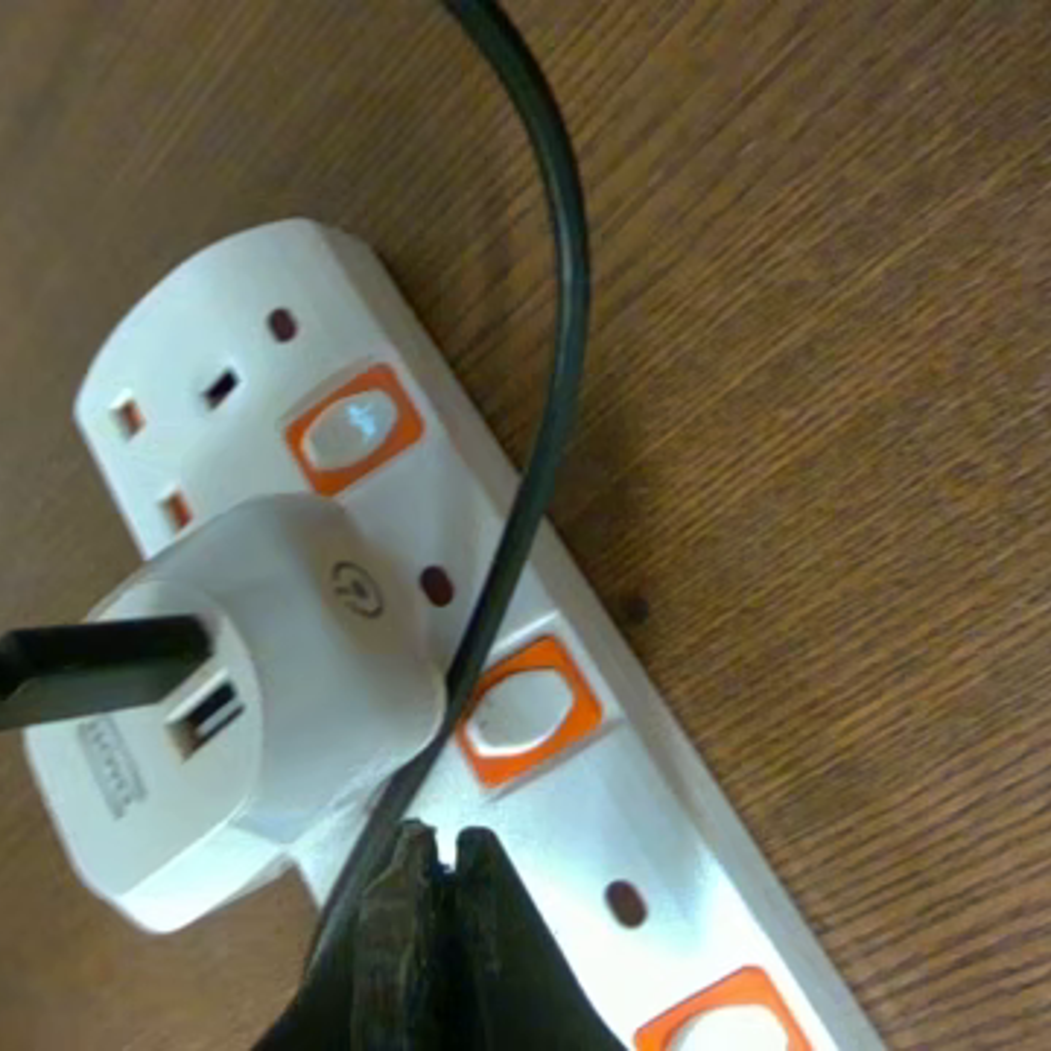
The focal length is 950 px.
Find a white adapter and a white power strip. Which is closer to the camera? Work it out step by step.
White adapter: pixel (191, 783), depth ≈ 13.1 cm
White power strip: pixel (270, 383), depth ≈ 16.7 cm
Compare the depths: 13.1 < 16.7
Closer to the camera: white adapter
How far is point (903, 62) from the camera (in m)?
0.14
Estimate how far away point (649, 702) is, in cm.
15.1
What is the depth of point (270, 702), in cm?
12.4
